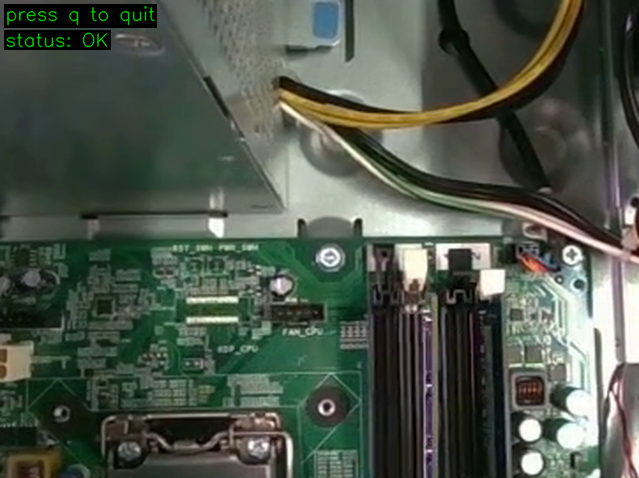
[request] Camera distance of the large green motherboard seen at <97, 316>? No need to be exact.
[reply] Roughly 0.21 m.
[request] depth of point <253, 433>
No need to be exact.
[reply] Roughly 0.20 m.
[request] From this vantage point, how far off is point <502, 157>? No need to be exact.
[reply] About 0.22 m.
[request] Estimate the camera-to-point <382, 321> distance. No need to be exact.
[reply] 0.20 m, roughly.
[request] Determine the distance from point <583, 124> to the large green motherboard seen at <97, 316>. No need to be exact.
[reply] About 0.16 m.
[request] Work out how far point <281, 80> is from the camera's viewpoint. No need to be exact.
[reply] I'd say 0.20 m.
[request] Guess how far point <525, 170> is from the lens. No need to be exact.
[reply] Its depth is about 0.22 m.
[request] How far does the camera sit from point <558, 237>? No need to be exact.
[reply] Depth: 0.20 m.
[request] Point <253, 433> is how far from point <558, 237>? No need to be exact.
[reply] My estimate is 0.11 m.
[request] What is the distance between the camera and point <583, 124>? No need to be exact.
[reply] About 0.22 m.
